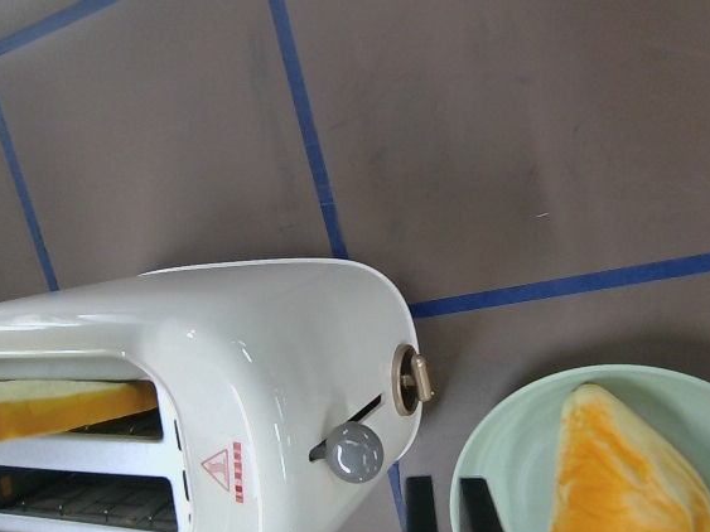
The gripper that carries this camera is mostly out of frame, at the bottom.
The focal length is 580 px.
### How much more forward travel do the fingers need to be level with the red triangle sticker?
For the fingertips to be even with the red triangle sticker, the arm must advance 66 mm.

### How much left-right adjustment before the fingers are lined up with the red triangle sticker?
The side-to-side move that centers the gripper on the red triangle sticker is 85 mm to the left.

